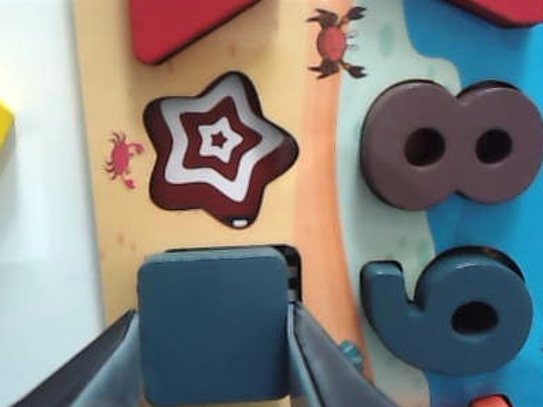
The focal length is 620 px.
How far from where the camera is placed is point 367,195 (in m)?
0.14

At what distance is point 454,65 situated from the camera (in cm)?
13.9

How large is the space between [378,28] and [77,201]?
0.08 meters

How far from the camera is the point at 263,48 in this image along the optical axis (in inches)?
5.35

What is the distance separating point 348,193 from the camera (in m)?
0.14

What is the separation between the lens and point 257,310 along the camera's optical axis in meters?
0.13

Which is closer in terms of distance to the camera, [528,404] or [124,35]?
[124,35]

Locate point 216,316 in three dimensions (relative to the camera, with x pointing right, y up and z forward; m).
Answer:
(-0.012, -0.024, 0.133)

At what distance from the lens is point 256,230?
144 millimetres

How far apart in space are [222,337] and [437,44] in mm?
79

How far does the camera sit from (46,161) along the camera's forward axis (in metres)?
0.14

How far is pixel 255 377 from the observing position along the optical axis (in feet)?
0.44

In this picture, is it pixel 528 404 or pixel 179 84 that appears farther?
pixel 528 404

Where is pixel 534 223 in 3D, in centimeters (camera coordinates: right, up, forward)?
(6.1, -0.5, 14.8)

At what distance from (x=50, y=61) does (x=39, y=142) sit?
0.02 metres

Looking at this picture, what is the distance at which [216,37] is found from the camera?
0.13 m

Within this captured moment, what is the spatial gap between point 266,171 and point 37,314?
0.205ft

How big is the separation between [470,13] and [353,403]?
0.09 metres

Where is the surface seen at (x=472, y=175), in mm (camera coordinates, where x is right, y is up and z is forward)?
(43, 6, 138)

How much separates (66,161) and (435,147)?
82mm
